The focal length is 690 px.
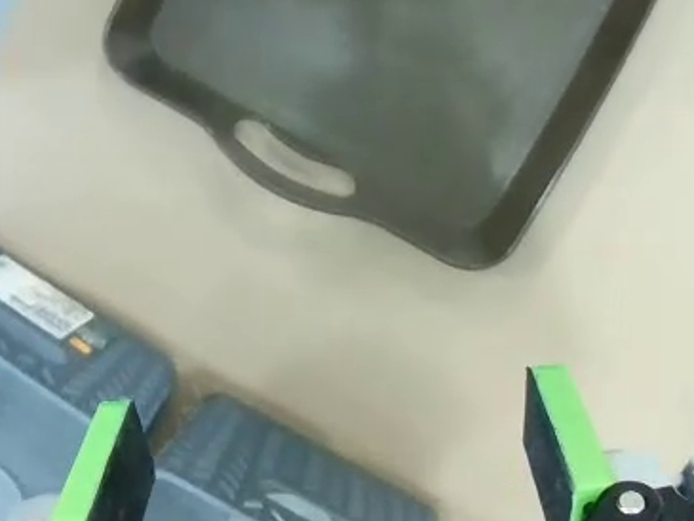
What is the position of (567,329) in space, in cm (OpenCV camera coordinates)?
(15.0, 4.8, 45.2)

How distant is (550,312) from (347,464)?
0.589 ft

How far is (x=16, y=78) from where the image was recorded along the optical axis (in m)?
0.437

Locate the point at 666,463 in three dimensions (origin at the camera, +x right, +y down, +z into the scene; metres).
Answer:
(0.245, 0.155, 0.473)

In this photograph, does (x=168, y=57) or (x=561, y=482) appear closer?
(x=561, y=482)

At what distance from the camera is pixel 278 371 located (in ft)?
1.565

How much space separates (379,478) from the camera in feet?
1.612

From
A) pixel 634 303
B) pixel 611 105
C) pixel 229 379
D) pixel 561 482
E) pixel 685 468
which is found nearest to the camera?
pixel 561 482

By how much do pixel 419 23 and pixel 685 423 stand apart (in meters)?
0.342

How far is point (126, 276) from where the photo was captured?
1.538 feet

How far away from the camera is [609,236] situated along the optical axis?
0.433 metres

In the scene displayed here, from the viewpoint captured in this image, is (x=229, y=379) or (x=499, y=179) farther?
(x=229, y=379)

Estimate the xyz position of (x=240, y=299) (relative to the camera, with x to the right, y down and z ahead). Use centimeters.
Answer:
(-7.2, 2.7, 46.5)

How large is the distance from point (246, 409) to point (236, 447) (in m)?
0.053

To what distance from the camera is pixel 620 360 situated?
45.4 centimetres

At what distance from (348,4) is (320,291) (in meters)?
0.187

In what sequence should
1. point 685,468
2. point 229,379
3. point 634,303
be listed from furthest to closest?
point 685,468 → point 229,379 → point 634,303

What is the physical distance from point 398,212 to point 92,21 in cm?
24.0

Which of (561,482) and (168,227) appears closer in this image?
(561,482)

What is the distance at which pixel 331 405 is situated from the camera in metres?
0.481

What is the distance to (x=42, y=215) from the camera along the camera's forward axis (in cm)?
46.2

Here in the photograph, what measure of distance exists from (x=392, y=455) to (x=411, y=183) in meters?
0.197

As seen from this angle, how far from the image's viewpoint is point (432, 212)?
43.5 centimetres
